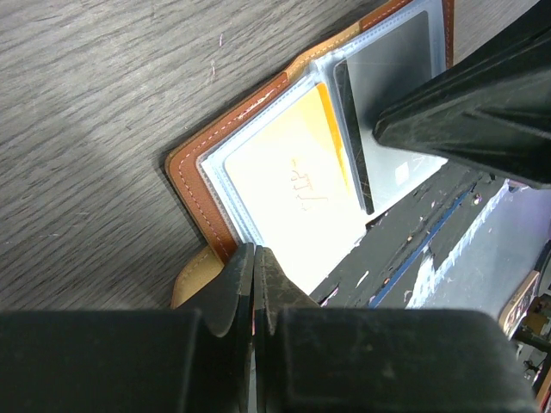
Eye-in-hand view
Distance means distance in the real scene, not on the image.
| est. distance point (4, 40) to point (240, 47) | 7cm. |
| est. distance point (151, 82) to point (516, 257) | 57cm. |
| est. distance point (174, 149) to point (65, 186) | 3cm. |
